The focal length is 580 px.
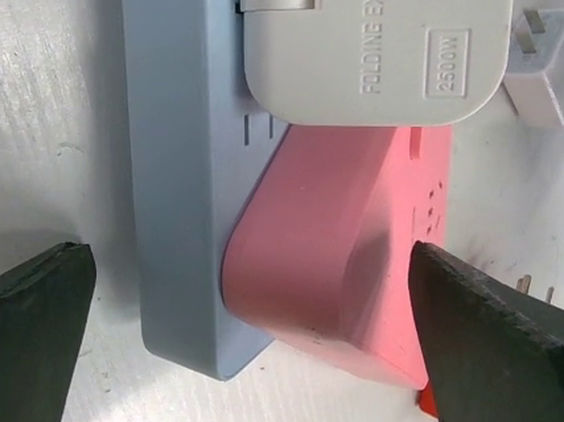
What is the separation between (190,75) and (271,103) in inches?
0.68

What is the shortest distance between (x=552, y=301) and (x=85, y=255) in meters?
0.323

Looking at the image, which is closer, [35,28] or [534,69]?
[35,28]

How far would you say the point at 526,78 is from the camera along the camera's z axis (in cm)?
25.6

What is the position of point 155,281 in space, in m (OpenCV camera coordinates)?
(-0.030, 0.016, 0.139)

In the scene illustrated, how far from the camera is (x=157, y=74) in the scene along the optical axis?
4.88 inches

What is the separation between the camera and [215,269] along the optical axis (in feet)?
0.430

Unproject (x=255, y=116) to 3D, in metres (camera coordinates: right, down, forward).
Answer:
(-0.006, -0.021, 0.131)

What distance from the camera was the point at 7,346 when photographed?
10.4 cm

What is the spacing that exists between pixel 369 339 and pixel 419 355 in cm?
4.1

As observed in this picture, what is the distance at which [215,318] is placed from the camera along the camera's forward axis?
13.3cm

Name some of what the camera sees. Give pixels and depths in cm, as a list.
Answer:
- pink socket [332, 247]: 12.5 cm
- blue power strip [173, 128]: 12.5 cm

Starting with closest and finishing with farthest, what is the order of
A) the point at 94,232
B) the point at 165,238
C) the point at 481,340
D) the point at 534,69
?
the point at 481,340 < the point at 165,238 < the point at 94,232 < the point at 534,69

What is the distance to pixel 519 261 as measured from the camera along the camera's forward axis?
13.22 inches

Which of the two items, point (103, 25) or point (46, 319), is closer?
point (46, 319)

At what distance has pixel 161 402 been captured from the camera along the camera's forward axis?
0.186 m

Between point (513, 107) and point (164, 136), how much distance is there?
0.222 m

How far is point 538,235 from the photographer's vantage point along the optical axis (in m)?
0.347
